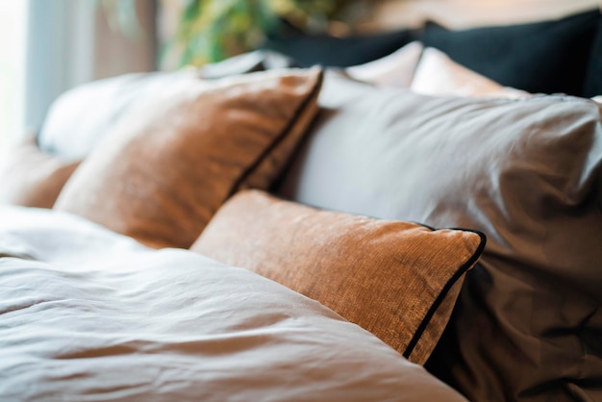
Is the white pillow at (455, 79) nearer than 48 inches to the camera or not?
No
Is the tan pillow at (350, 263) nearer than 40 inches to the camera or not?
No
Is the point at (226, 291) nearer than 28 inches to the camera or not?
No
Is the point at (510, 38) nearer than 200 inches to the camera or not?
Yes
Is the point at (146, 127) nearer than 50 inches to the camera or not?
No
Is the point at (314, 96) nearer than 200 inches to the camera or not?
Yes
